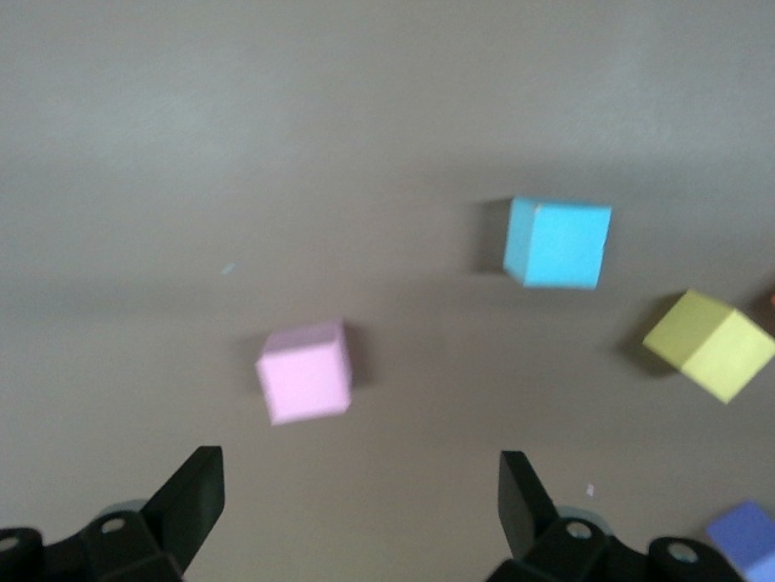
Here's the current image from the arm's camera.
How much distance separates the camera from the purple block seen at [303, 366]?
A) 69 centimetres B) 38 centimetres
B
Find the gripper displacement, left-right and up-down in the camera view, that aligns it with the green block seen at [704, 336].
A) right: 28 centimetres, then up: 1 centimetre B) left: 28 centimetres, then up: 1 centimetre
A
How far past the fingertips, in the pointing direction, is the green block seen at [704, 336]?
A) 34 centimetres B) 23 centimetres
B
